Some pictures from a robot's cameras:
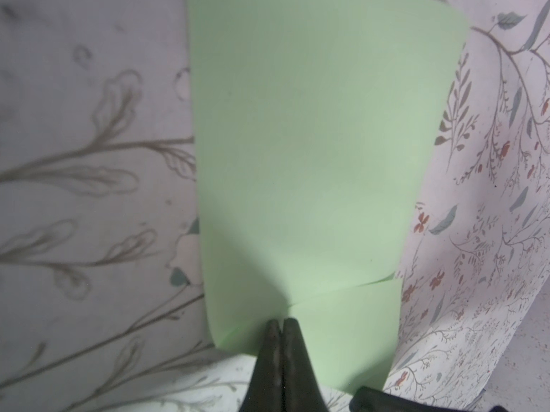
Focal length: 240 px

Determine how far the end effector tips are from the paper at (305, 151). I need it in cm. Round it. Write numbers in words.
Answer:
seven centimetres
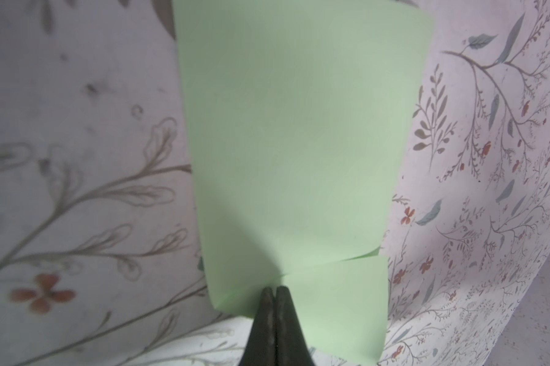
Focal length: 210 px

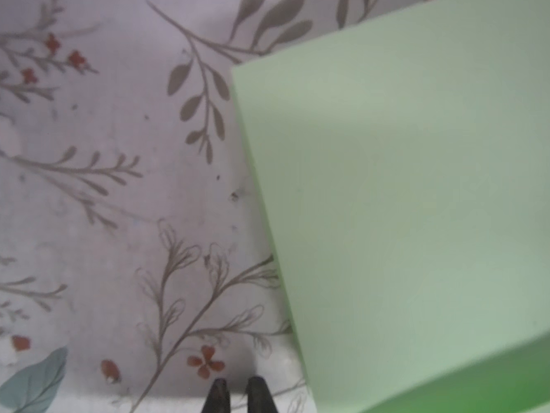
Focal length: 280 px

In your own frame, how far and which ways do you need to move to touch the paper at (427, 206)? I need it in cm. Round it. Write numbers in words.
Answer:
right by five centimetres, then up by six centimetres, then forward by one centimetre
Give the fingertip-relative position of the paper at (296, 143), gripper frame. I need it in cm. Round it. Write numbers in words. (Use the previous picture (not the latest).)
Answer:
right by one centimetre, then up by six centimetres, then forward by two centimetres
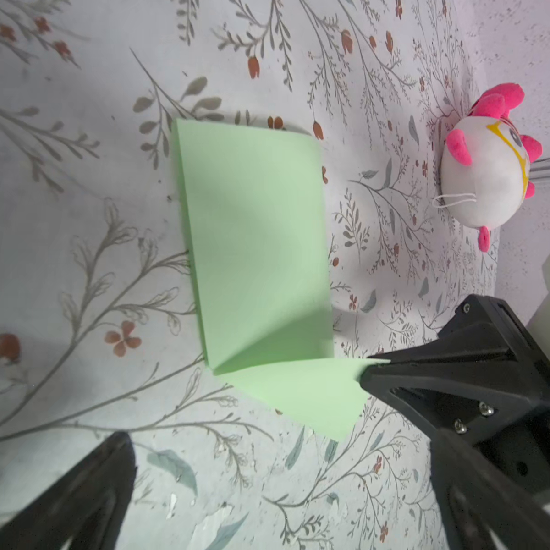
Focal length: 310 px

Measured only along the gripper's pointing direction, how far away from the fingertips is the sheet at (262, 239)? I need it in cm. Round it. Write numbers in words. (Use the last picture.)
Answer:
nine centimetres
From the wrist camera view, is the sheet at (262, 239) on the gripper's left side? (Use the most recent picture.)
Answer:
yes
